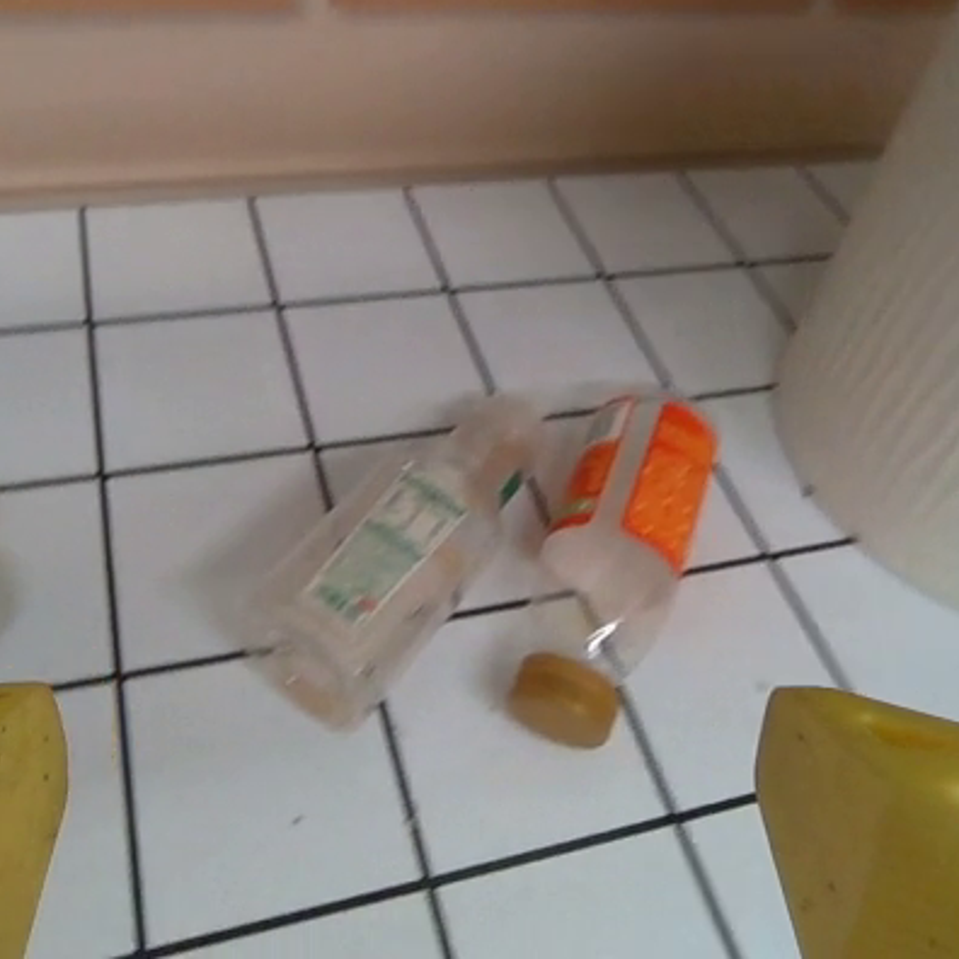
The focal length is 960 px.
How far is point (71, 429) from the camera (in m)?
0.455
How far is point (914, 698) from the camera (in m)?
0.413
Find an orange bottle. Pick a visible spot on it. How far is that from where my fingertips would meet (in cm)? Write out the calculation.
Where the fingertips would meet: at (411, 732), depth: about 9.4 cm
Orange bottle: at (621, 541), depth: about 38.3 cm
Forward = object depth - fingertip depth = 38.3 - 9.4 = 28.9 cm
Right of the fingertips: about 8.8 cm
Down from the fingertips: about 2.9 cm
Distance = sqrt(forward^2 + right^2 + down^2) = sqrt(28.9^2 + 8.8^2 + 2.9^2) = 30.3 cm
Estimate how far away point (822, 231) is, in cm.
64.1
